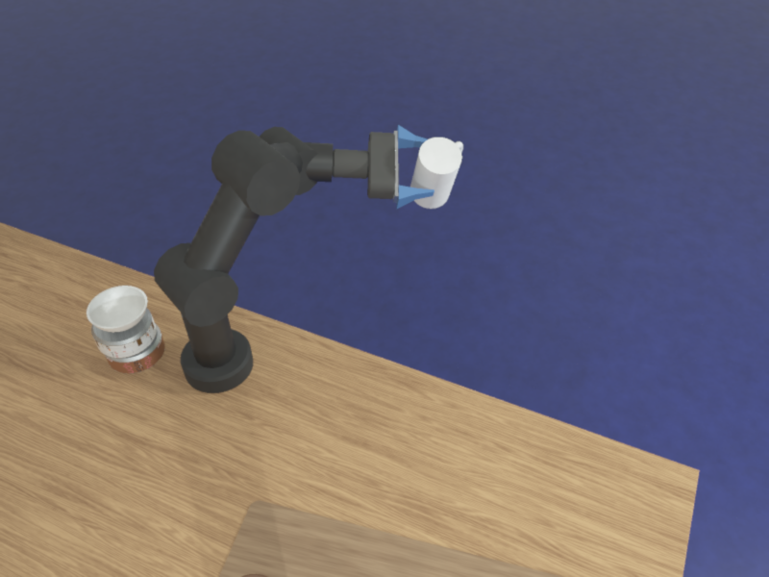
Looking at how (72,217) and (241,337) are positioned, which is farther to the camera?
(72,217)

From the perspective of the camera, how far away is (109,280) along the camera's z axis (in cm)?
116.1

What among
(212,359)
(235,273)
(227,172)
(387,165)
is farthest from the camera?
(235,273)

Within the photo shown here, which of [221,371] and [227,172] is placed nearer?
[227,172]

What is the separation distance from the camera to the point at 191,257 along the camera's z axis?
34.33 inches

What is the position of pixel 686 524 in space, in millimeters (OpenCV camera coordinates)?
(371, 290, 851)

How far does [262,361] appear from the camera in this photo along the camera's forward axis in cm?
103.6

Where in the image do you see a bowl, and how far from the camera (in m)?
(117, 309), 1.012 m

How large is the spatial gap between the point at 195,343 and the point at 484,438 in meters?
0.41

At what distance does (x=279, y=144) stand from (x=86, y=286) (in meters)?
0.44

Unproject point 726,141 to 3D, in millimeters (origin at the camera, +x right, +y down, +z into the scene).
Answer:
(1438, -617, 2914)

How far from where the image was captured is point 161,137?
2970 millimetres

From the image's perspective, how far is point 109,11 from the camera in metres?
3.87

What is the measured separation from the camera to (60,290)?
114.4cm

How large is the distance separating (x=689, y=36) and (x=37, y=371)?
3.62 meters

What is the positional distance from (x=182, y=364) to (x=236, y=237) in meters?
0.24

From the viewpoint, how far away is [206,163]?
2.83 meters

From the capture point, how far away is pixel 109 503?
0.88 metres
